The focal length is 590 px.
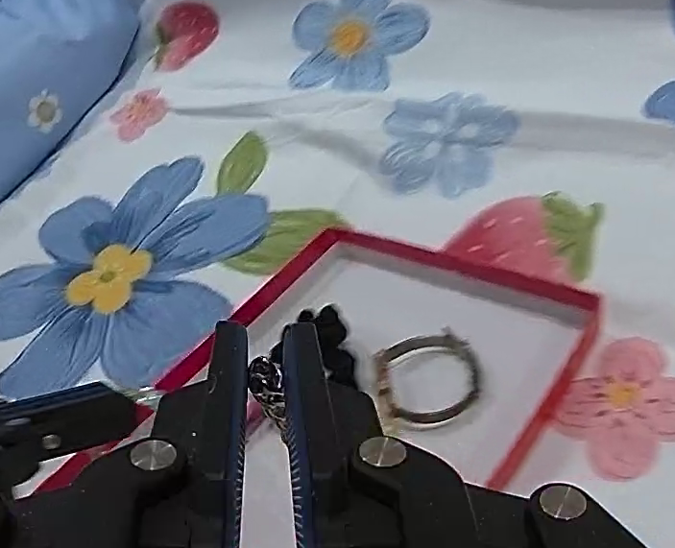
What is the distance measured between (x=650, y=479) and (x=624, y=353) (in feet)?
0.25

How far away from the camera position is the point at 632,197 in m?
0.35

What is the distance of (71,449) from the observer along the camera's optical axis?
185mm

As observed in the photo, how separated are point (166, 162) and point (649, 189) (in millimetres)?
441

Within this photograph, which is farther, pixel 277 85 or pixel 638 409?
pixel 277 85

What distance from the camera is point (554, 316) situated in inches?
12.96

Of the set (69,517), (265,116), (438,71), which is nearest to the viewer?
(69,517)

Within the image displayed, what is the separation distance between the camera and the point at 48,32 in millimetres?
625

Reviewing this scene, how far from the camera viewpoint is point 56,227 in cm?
55.2

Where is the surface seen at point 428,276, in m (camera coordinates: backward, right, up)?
(-0.384, 0.059, -0.003)

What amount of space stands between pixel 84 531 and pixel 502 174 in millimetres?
401

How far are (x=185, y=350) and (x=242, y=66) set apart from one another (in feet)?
1.11

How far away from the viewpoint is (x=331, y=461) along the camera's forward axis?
84mm

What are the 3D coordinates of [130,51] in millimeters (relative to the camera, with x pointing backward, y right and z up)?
(-704, -270, 290)

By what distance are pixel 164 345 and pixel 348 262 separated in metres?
0.14

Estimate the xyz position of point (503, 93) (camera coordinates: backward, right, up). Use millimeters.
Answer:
(-444, 135, 139)

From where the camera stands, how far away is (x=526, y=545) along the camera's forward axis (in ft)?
0.24

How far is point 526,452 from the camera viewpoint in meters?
0.27

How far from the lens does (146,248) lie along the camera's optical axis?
495mm

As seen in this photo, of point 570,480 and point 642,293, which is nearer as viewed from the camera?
point 570,480

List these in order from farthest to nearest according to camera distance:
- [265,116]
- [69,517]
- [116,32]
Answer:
[116,32]
[265,116]
[69,517]

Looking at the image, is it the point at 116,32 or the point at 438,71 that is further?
the point at 116,32

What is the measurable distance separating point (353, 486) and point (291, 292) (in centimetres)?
33.5
